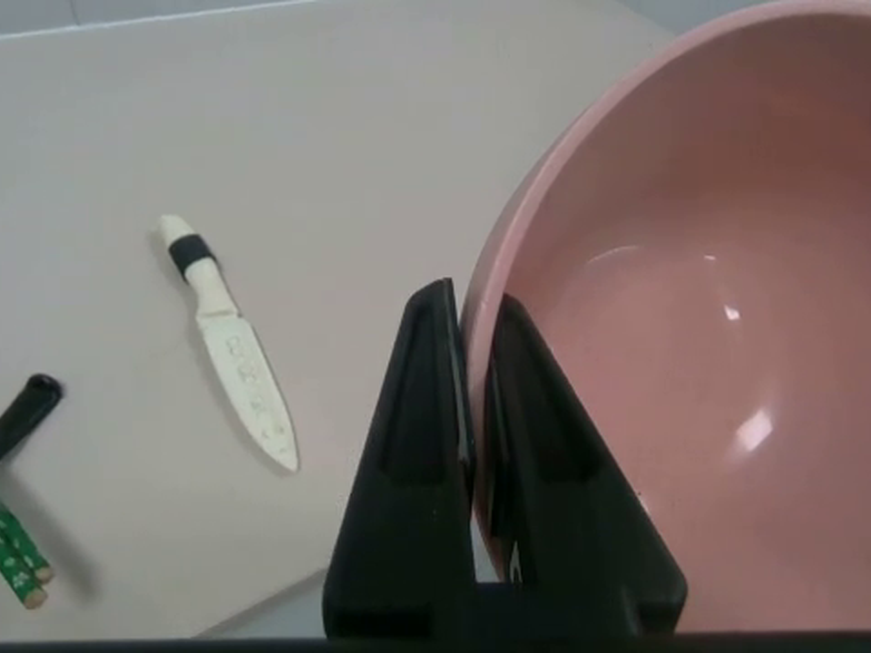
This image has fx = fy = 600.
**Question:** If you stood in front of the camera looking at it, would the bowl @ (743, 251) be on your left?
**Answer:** yes

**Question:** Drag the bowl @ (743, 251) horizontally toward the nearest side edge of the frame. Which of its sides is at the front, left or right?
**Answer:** right

